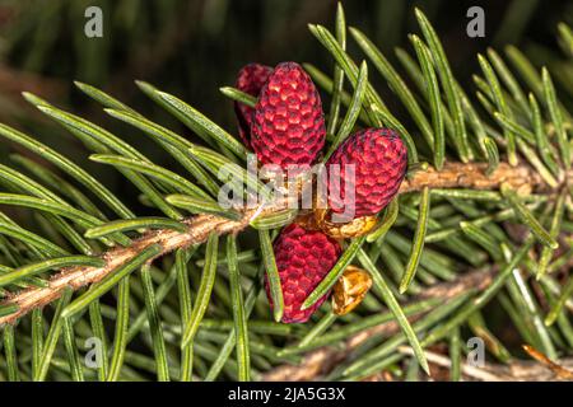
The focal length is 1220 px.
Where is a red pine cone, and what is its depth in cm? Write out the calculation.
Position in the image: (288, 118)
Edge pixels: (285, 168), (290, 62)
Size in pixels = √((290 − 285)² + (168 − 62)²) = 106 px
Physical size ≈ 1.4 cm
Distance from the camera = focal length × physical size / size in pixels = 1220 × 1.4 / 106 = 16.1 cm
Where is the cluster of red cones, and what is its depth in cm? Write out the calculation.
Position in the image: (304, 144)
Edge pixels: (292, 62), (322, 302)
Size in pixels = √((322 − 292)² + (302 − 62)²) = 242 px
Physical size ≈ 3.2 cm
Distance from the camera = focal length × physical size / size in pixels = 1220 × 3.2 / 242 = 16.1 cm
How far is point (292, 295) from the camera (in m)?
0.164
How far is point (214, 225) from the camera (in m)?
0.170
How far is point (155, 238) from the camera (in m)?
0.169
